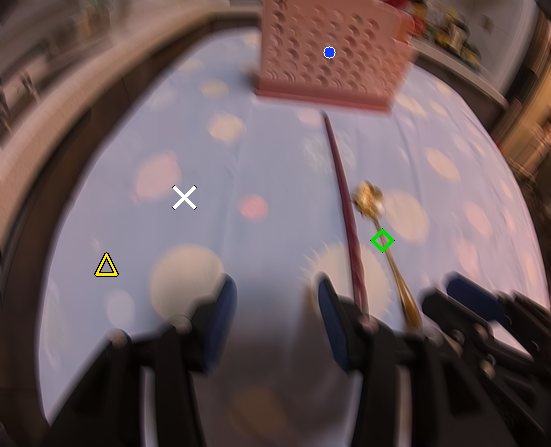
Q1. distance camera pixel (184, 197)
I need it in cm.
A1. 16.2 centimeters

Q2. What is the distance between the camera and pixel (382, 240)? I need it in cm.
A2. 16.2 centimeters

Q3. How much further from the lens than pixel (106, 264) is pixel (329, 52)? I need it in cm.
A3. 5.2 centimeters

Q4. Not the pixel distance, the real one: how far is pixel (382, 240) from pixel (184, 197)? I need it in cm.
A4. 15.5 centimeters

